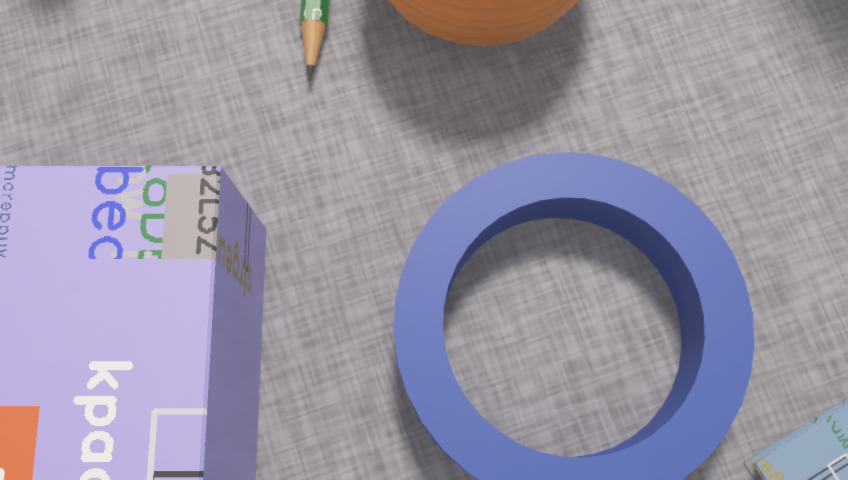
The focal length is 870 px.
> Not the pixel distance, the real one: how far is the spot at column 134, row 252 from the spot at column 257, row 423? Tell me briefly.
My estimate is 0.078 m.
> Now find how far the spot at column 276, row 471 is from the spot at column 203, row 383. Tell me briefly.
Roughly 0.070 m in a straight line.
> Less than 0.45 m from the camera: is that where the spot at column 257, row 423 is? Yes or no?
Yes
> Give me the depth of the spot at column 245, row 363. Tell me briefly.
Its depth is about 0.250 m.
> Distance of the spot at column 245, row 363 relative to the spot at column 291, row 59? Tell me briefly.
roughly 0.109 m
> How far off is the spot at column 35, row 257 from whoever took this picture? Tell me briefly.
0.214 m, roughly.
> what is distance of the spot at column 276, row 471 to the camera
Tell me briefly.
The spot at column 276, row 471 sits about 0.266 m away.
